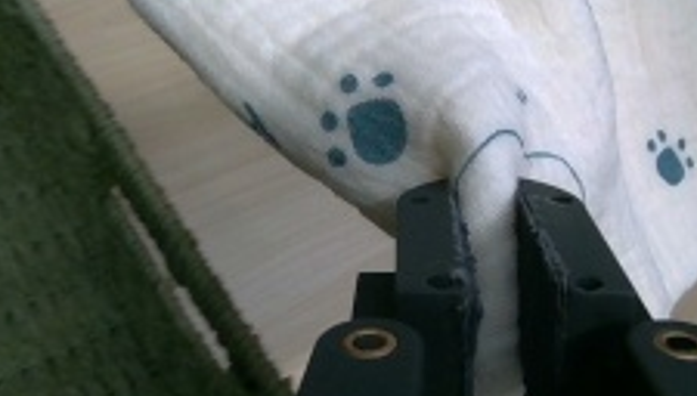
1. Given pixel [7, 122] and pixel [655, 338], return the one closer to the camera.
pixel [655, 338]
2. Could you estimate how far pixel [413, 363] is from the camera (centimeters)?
6.6 cm
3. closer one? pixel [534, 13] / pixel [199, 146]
pixel [534, 13]
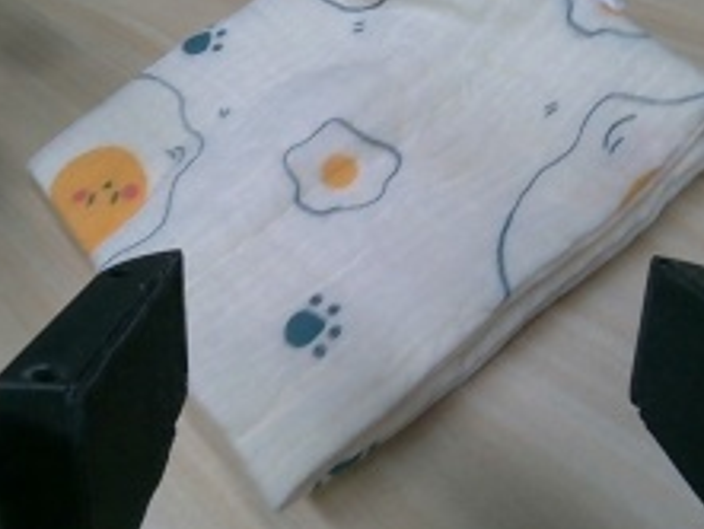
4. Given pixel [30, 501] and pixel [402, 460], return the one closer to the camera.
pixel [30, 501]
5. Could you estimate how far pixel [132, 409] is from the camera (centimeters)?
7.6 cm
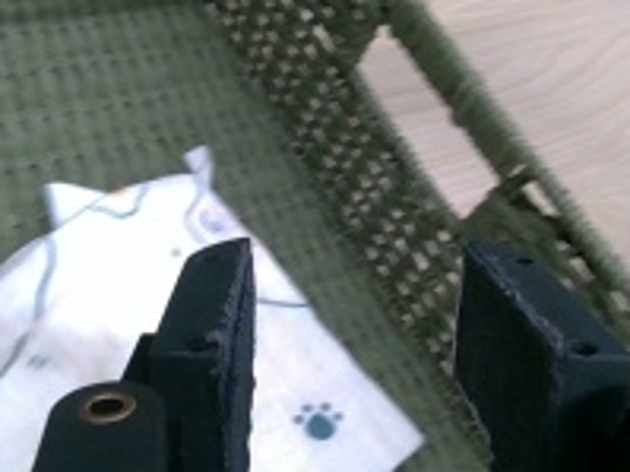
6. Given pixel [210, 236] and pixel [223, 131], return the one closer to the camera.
pixel [210, 236]
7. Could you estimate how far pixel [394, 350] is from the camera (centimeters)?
30.6 cm
